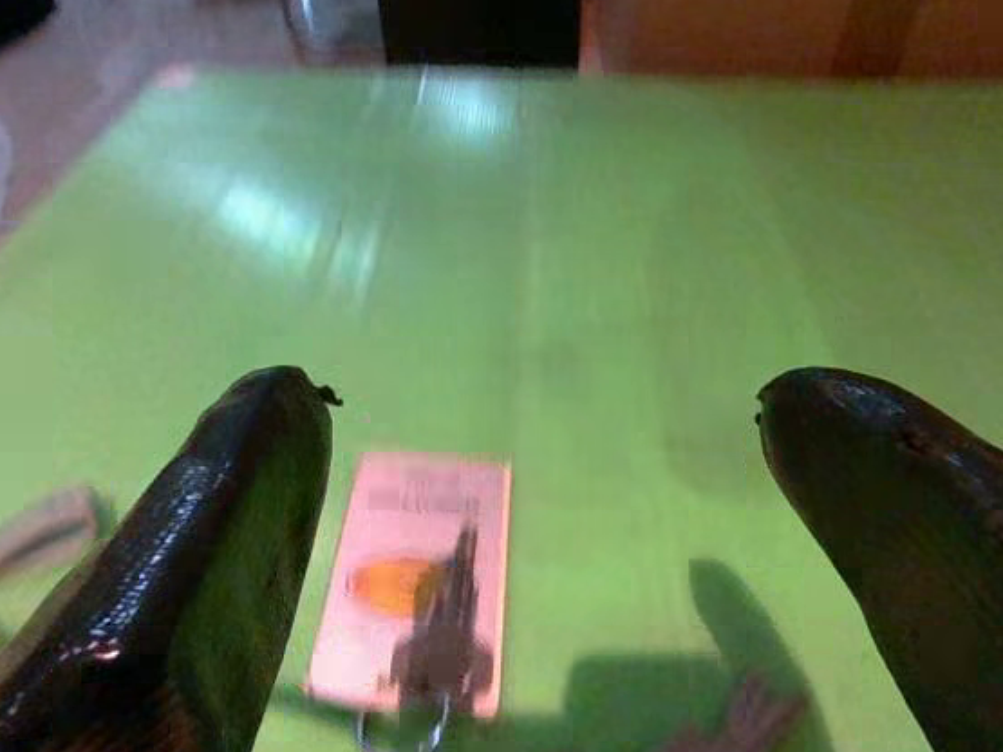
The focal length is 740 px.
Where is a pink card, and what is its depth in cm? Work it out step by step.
Pixel: (425, 528)
Opposite edges: (330, 578), (504, 589)
Size in the image = sqrt((504 - 330)**2 + (589 - 578)**2) = 174 px
Real size ~ 4.5 cm
Distance = focal length * real size / size in the image = 740 * 4.5 / 174 = 19.1 cm
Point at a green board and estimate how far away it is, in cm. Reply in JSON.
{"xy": [557, 275], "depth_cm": 29.2}
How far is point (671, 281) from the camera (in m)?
0.291
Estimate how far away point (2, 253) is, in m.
0.299
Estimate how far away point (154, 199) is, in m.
0.331
